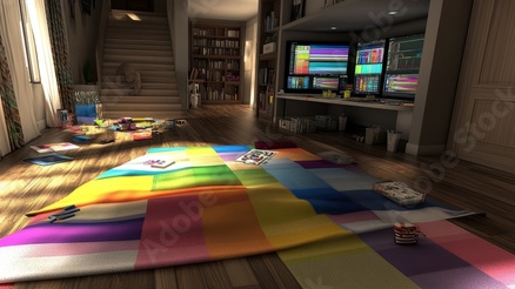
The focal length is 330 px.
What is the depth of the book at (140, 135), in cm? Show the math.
Edges: (131, 135), (152, 133)
Real size ≈ 25.1 cm
Size in the image = √((152 - 131)² + (135 - 133)²) = 21 px
Depth = focal length · real size / size in the image = 330 · 25.1 / 21 = 394.4 cm
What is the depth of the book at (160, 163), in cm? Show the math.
Edges: (145, 162), (175, 162)
Real size ≈ 23.9 cm
Size in the image = 175 - 145 = 30 px
Depth = focal length · real size / size in the image = 330 · 23.9 / 30 = 262.9 cm
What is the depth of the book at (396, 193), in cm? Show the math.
Edges: (379, 182), (419, 203)
Real size ≈ 27.1 cm
Size in the image = √((419 - 379)² + (203 - 182)²) = 45 px
Depth = focal length · real size / size in the image = 330 · 27.1 / 45 = 198.7 cm
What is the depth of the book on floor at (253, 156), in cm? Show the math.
Edges: (235, 159), (275, 152)
Real size ≈ 34.7 cm
Size in the image = √((275 - 235)² + (159 - 152)²) = 41 px
Depth = focal length · real size / size in the image = 330 · 34.7 / 41 = 279.3 cm
